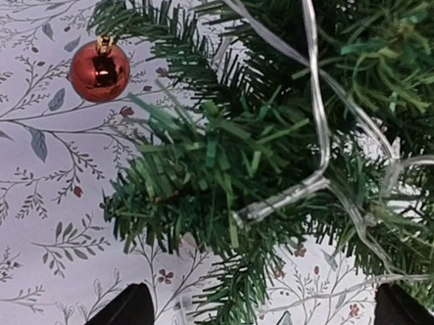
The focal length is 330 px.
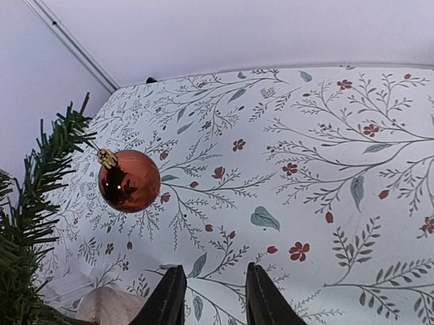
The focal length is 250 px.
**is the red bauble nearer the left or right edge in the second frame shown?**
left

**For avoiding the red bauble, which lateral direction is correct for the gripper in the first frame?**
right

